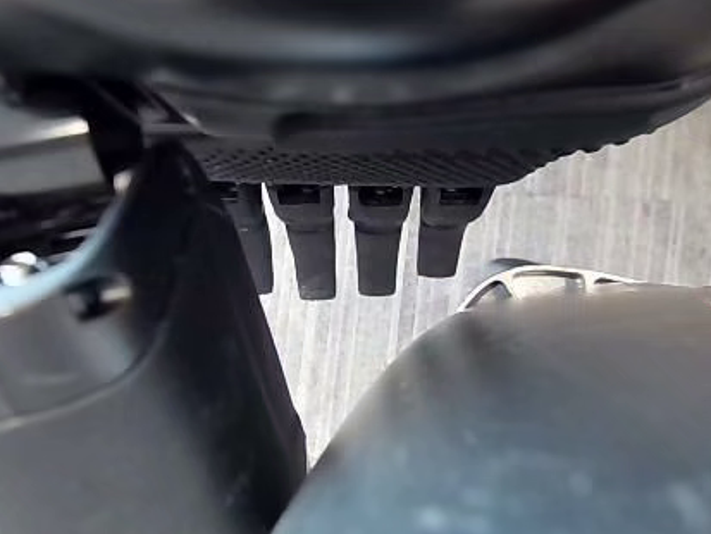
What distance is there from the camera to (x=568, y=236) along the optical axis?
0.62m

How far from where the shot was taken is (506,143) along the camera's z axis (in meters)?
0.09

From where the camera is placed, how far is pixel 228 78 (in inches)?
2.61

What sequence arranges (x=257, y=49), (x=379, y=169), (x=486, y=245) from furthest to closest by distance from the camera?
(x=486, y=245) > (x=379, y=169) > (x=257, y=49)

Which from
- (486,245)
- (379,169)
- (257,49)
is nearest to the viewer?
(257,49)

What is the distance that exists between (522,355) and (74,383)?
75 mm

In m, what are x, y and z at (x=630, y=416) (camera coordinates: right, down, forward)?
(0.043, 0.023, 0.081)

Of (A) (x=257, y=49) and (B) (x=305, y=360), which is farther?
(B) (x=305, y=360)

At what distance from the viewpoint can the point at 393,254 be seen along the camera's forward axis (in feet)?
0.59

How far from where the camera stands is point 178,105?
0.07m

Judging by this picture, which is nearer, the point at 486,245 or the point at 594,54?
the point at 594,54

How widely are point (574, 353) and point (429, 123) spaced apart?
5.2 cm

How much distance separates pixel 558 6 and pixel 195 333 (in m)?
0.07

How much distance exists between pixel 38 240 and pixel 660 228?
648mm

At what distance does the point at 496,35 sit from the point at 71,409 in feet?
0.24

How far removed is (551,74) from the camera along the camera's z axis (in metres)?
0.07

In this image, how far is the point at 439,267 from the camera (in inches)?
7.84

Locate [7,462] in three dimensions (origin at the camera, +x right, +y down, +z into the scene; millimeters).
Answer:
(-44, 25, 69)

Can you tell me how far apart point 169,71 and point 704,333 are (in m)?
0.11

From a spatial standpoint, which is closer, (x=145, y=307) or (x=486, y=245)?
(x=145, y=307)

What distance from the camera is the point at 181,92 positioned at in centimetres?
7.1

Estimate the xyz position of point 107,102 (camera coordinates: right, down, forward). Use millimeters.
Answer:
(-36, -24, 75)

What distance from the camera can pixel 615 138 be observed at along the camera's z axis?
0.09m
